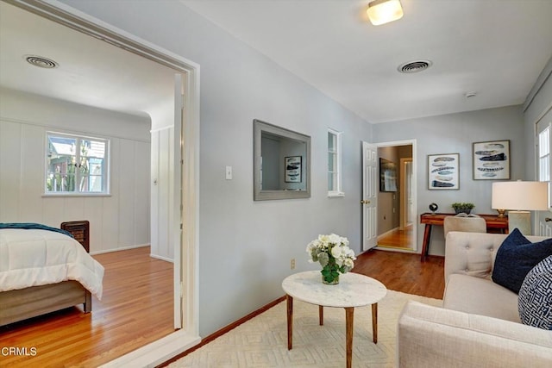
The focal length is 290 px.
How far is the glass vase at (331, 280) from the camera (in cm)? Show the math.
Opposite edges: (321, 280), (339, 279)
True size ≈ 11.8 cm
Size in the image = √((339 − 321)² + (280 − 279)²) = 18 px
Depth = focal length × true size / size in the image = 290 × 11.8 / 18 = 190.1 cm
